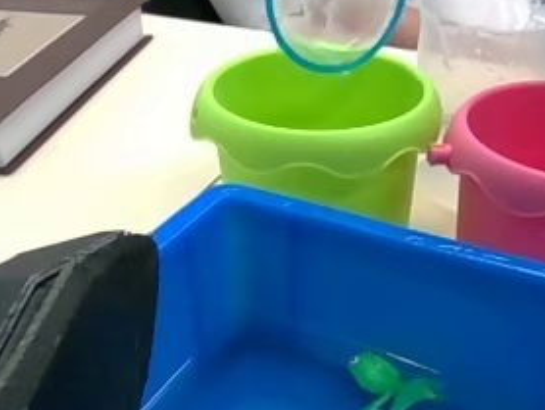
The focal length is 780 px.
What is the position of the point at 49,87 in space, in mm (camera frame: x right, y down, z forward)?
(-153, -80, 569)

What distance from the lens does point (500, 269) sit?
0.26 meters

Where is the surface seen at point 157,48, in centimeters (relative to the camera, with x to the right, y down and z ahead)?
(-9.8, -13.6, 71.2)

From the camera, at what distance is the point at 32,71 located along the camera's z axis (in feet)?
1.90

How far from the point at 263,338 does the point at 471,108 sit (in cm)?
13.9

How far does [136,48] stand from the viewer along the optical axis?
0.71 meters

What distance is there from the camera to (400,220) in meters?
0.35

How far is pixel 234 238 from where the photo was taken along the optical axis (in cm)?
30.8

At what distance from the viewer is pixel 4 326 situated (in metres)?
0.07

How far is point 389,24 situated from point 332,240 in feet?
0.46

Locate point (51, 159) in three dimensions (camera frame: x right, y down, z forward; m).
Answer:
(-0.145, -0.029, 0.540)

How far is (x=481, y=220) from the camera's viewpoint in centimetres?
31.5

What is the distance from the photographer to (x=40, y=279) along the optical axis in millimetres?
74

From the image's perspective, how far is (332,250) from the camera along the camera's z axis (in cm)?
28.9
